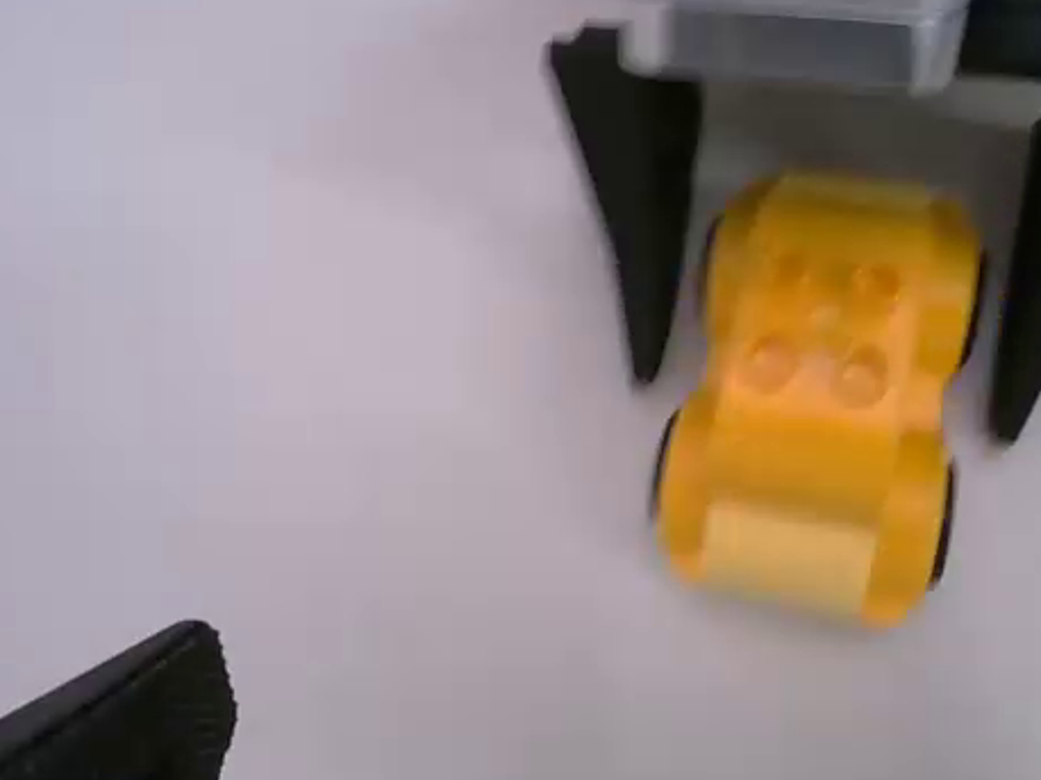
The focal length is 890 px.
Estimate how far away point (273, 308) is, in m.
0.241
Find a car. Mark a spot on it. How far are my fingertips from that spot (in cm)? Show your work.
Where the fingertips would meet: at (658, 667), depth ≈ 9.5 cm
Car: at (803, 471), depth ≈ 16.5 cm
Ahead = object depth - fingertip depth = 16.5 - 9.5 = 7.0 cm
Right of the fingertips ≈ 2.7 cm
Down from the fingertips ≈ -1.1 cm
Distance = √(ahead² + right² + down²) = √(7.0² + 2.7² + (-1.1)²) = 7.6 cm
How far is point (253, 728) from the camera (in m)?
0.207
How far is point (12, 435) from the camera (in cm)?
24.3
